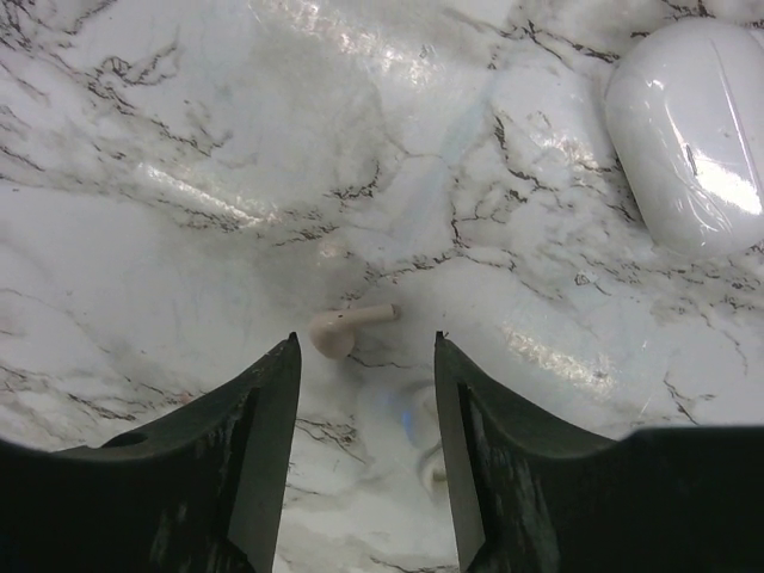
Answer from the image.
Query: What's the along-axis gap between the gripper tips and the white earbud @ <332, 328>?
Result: 2.2 centimeters
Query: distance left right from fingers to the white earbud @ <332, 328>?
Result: 1.4 centimeters to the left
